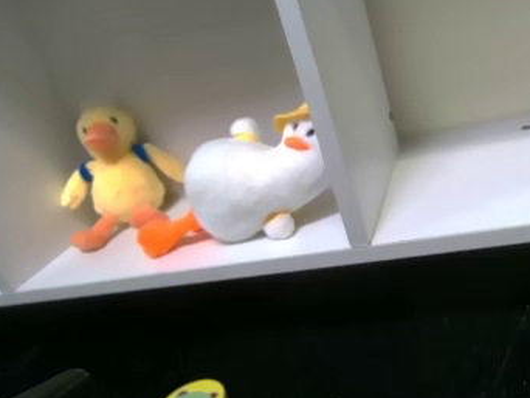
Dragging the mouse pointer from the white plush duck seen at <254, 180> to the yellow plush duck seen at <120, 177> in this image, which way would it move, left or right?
left

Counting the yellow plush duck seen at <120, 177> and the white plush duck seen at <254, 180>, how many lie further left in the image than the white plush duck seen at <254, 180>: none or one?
one

